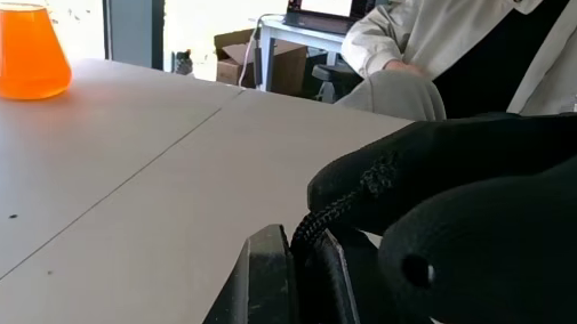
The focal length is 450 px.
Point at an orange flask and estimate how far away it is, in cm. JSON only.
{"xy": [23, 64], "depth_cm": 49.3}
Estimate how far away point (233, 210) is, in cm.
35.0
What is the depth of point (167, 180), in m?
0.382
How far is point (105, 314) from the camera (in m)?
0.243
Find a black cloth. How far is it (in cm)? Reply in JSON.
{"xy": [513, 43], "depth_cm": 89.5}
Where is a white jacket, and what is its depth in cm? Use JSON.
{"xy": [462, 1], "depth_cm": 96.8}
